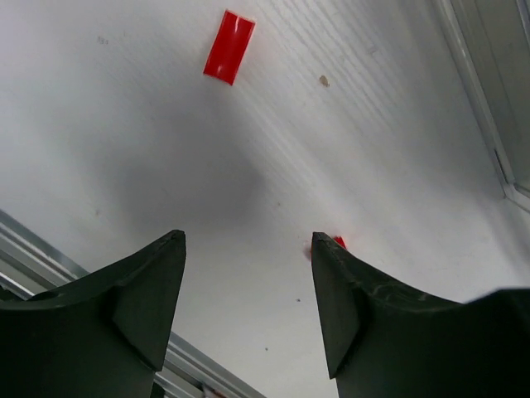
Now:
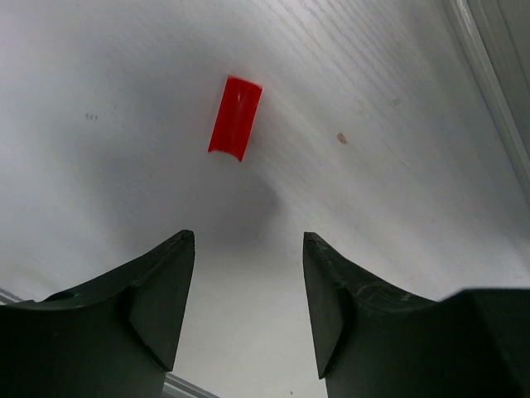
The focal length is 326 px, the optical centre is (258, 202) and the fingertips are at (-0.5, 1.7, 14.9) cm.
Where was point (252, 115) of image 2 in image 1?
[244, 47]
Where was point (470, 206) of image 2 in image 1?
[439, 158]
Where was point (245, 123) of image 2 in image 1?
[237, 54]
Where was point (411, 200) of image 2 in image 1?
[385, 148]
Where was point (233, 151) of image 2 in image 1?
[224, 77]
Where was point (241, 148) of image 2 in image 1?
[232, 75]
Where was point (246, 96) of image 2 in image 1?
[240, 29]
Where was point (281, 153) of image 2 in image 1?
[269, 90]
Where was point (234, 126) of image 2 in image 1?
[227, 53]
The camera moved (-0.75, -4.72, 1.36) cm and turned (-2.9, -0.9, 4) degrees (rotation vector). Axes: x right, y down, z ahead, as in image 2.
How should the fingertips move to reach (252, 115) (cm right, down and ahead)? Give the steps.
Match in image 1: (244, 47)
Lens distortion: small
Without the rotation = (244, 47) rotated by (2.9, 0.9, -4) degrees = (237, 28)
Disparity in y = 28 − 115 = -87 px
Pixels from centre = 28 − 202 = -174 px
Depth = (focal length × move down − pixels from centre × move ahead) / disparity = (326 × (-4.72) − (-174) × 1.36) / (-87) = (-1538.72 − (-236.64)) / (-87) = -1302.08 / (-87) = 15.0 cm
Right of the camera = (x − centre x) × depth / focal length = (252 − 258) × 15.0 / 326 = -0.3 cm
Down from the camera = (y − centre y) × depth / focal length = (115 − 202) × 15.0 / 326 = -4.0 cm
From the fingertips = (right, down, depth) − fingertips = (-0.3, -4.0, 15.0) − (-0.5, 1.7, 14.9) = (0.2, -5.7, 0.1) cm
Between the fingers? no
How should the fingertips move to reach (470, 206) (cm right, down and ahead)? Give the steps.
Match in image 1: (439, 158)
Lens distortion: small
Without the rotation = (439, 158) rotated by (2.9, 0.9, -4) degrees = (443, 128)
Disparity in y = 128 − 206 = -78 px
Pixels from centre = 128 − 202 = -74 px
Depth = (focal length × move down − pixels from centre × move ahead) / disparity = (326 × (-4.72) − (-74) × 1.36) / (-78) = (-1538.72 − (-100.64)) / (-78) = -1438.08 / (-78) = 18.4 cm
Right of the camera ≈ 12.1 cm
Down from the camera ≈ 0.2 cm
From the fingertips = (right, down, depth) − fingertips = (12.1, 0.2, 18.4) − (-0.5, 1.7, 14.9) = (12.6, -1.5, 3.5) cm
Between the fingers? no
